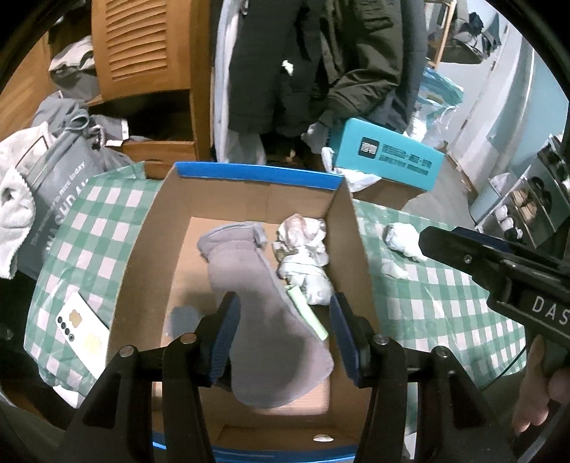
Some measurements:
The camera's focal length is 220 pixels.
Work out which of the spot at pixel [201, 335] and the spot at pixel [141, 196] is closer to the camera.
the spot at pixel [201, 335]
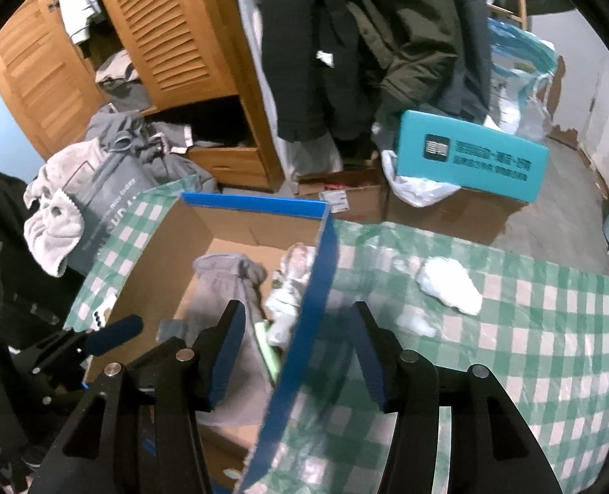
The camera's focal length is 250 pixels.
Work out which of the spot at pixel [436, 182] and the spot at pixel [453, 218] is closer to the camera.
the spot at pixel [436, 182]
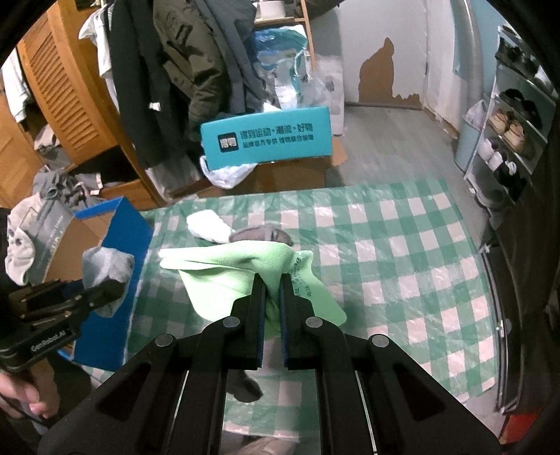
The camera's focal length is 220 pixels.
Work out which of the spot at pixel [352, 321] and the spot at pixel [203, 70] is closer to the camera.
the spot at pixel [352, 321]
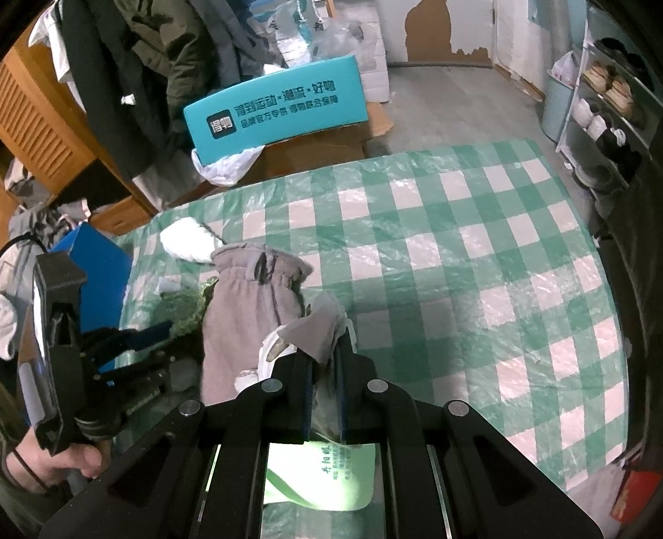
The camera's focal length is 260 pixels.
Work out which of the spot at pixel [110, 147] and the spot at pixel [179, 350] is closer to the camera.
the spot at pixel [179, 350]
